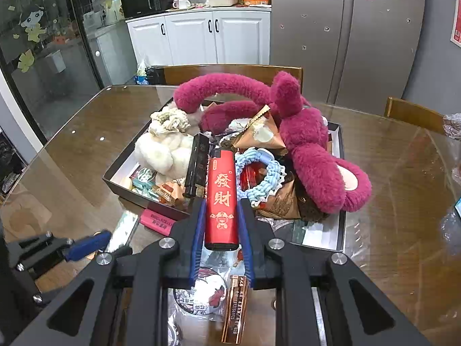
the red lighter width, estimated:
0.7 inches
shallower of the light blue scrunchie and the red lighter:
the red lighter
